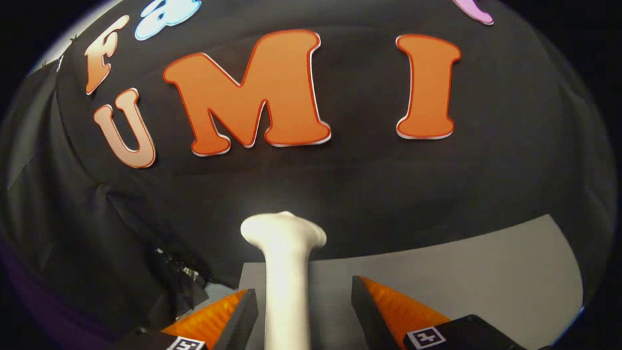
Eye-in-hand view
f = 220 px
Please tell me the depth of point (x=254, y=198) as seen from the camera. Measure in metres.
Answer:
approx. 0.65 m
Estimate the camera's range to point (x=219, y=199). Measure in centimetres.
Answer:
approx. 67 cm
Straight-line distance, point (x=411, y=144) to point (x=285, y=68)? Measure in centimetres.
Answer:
approx. 37 cm
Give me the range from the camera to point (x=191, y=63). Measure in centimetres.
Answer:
approx. 40 cm
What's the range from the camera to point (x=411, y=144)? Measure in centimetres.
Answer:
approx. 52 cm
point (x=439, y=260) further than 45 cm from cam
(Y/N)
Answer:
N
